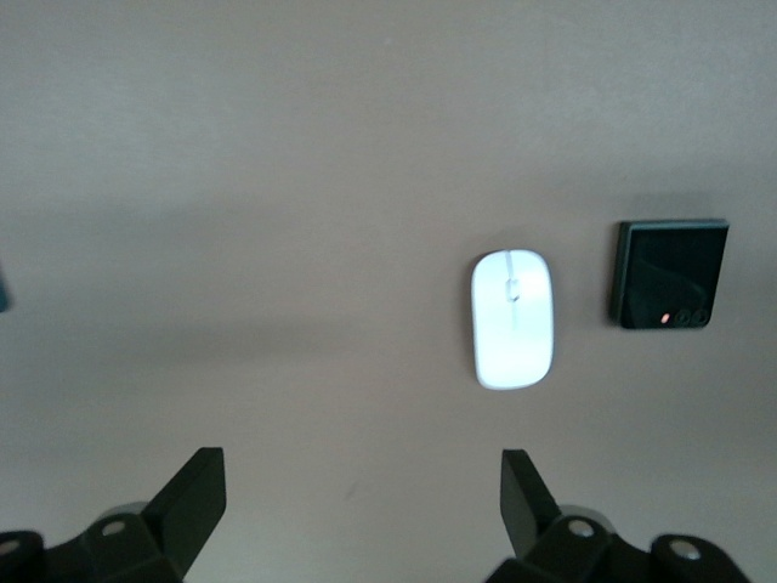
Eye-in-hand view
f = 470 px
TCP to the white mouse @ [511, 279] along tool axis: 18.2 cm
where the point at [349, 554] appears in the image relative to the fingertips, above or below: below
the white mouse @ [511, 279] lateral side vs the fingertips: right
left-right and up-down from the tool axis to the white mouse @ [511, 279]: 9.6 cm to the right, 5.9 cm up
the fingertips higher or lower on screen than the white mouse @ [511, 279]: lower
